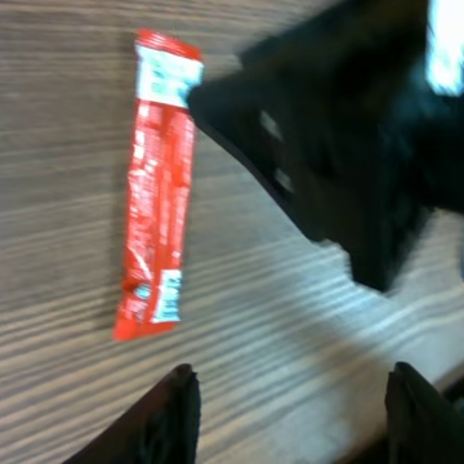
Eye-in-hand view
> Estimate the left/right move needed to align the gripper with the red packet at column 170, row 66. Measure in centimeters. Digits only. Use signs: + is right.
-6.0
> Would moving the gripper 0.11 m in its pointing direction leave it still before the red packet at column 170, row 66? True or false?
true
